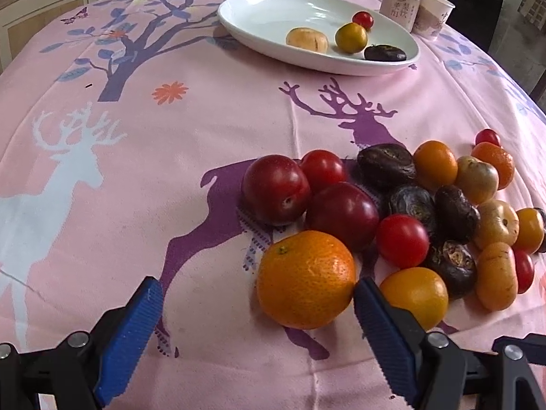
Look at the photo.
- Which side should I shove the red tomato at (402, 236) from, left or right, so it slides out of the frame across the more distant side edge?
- Right
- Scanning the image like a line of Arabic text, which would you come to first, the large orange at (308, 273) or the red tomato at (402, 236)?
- The red tomato
